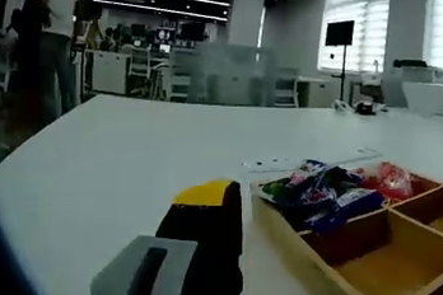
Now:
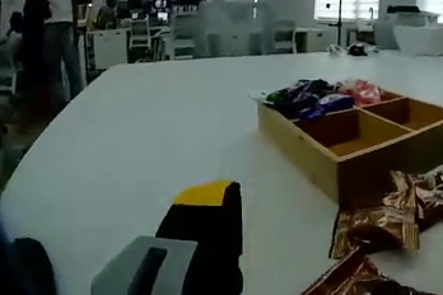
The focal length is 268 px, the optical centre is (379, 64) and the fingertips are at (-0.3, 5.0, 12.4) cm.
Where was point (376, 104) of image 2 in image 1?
[409, 200]
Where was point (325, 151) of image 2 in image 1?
out of view
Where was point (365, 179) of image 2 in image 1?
out of view
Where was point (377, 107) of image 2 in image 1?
[410, 204]
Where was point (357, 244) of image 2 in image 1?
out of view
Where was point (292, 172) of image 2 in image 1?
[299, 290]
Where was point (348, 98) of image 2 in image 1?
[374, 194]
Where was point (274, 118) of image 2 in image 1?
[275, 222]
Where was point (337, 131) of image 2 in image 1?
[361, 240]
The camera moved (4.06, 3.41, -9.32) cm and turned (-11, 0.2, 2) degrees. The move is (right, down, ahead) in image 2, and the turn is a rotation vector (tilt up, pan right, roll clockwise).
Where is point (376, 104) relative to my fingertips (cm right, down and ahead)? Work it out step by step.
In image 1: (409, 200)
Lens distortion: too large to triangulate
Estimated depth ≈ 36.9 cm
Right of the camera ≈ -0.5 cm
Down from the camera ≈ 5.7 cm
Offset = (right, down, depth) − fingertips = (-0.5, 5.7, 36.9) − (-0.3, 5.0, 12.4) = (-0.2, 0.7, 24.5) cm
Is that point where the fingertips would close? no
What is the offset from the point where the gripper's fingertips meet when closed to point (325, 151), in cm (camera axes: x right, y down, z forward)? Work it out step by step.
In image 1: out of view, so can't triangulate
Estimated depth ≈ 22.1 cm
Right of the camera ≈ -4.7 cm
Down from the camera ≈ 7.7 cm
Offset = (right, down, depth) − fingertips = (-4.7, 7.7, 22.1) − (-0.3, 5.0, 12.4) = (-4.4, 2.7, 9.7) cm
Is that point where the fingertips would close? no
